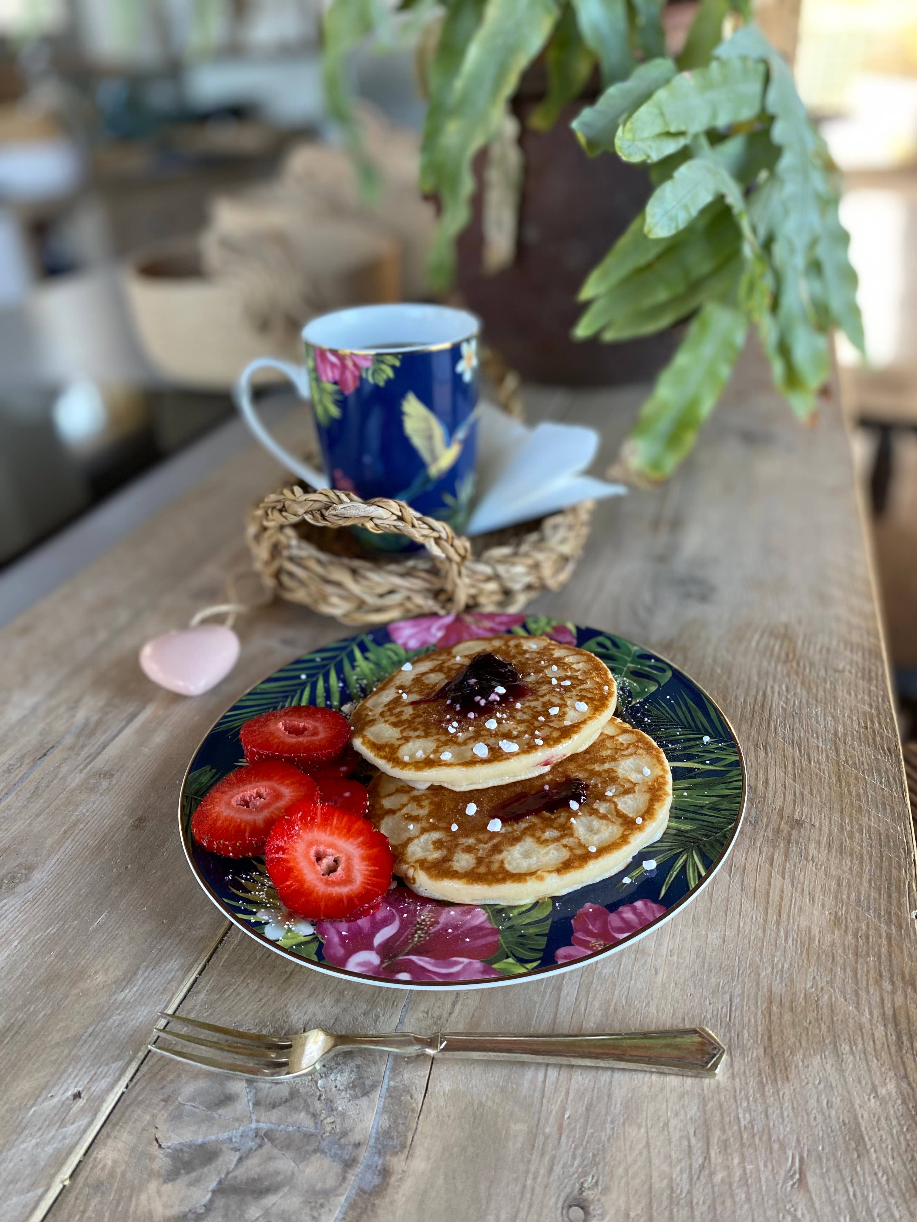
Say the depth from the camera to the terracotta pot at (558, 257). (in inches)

32.7

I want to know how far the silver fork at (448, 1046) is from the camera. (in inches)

16.0

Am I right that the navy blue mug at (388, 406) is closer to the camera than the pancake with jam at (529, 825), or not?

no

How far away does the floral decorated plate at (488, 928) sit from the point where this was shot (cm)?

42.1

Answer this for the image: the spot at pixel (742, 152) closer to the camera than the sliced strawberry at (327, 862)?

no

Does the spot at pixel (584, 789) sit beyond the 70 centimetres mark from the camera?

no

